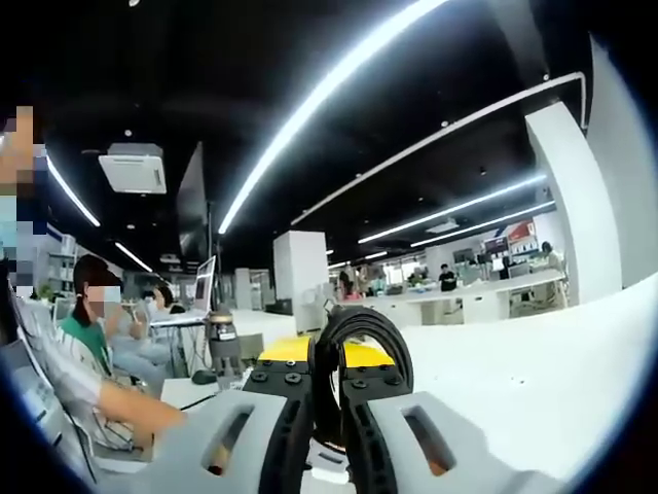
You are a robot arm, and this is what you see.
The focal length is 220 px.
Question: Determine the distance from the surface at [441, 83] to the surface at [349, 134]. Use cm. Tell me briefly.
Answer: About 134 centimetres.

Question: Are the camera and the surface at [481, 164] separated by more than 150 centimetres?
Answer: yes

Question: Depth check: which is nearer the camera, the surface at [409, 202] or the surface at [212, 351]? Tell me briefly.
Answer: The surface at [212, 351] is closest.

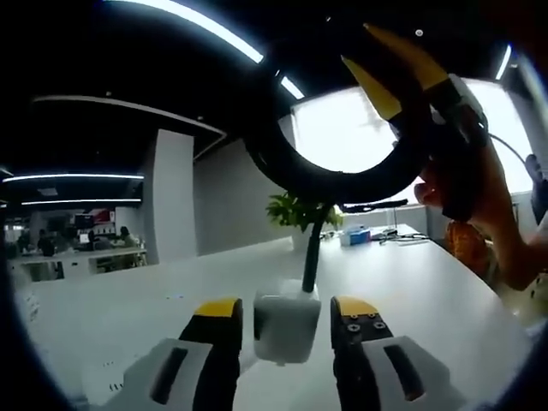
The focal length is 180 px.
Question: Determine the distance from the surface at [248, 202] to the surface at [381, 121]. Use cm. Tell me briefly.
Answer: About 216 centimetres.

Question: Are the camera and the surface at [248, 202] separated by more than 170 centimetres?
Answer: yes

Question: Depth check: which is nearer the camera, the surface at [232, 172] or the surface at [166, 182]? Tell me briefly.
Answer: The surface at [166, 182] is closest.

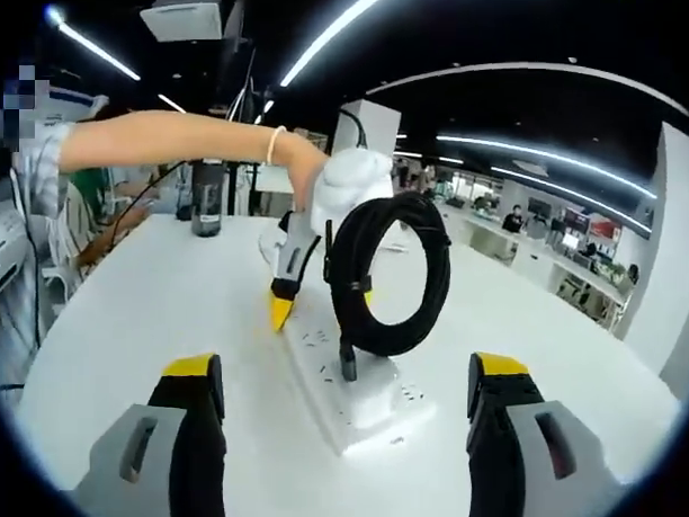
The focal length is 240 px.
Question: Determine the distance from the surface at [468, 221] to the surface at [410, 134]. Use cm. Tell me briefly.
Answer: About 318 centimetres.

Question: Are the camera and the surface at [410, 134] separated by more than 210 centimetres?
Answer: yes

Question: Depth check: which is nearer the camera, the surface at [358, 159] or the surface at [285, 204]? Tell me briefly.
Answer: The surface at [358, 159] is closest.

